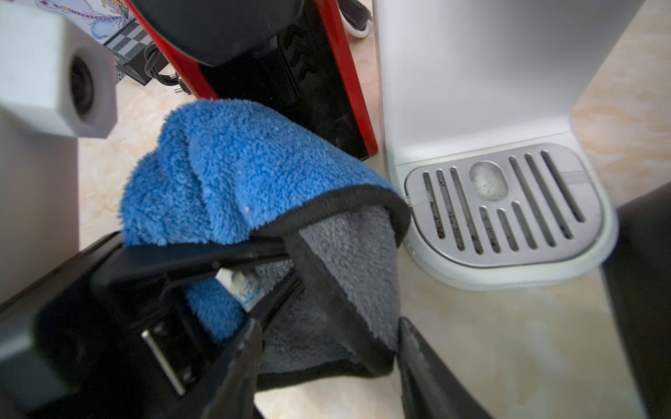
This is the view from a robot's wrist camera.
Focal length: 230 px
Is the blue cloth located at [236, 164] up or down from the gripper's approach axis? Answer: up
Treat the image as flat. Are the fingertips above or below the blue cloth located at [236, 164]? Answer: below
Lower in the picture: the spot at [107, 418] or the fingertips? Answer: the spot at [107, 418]
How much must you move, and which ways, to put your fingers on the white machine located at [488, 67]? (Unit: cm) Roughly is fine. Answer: 9 right, 9 up, 9 forward
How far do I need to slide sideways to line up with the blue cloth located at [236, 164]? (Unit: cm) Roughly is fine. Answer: 4 left
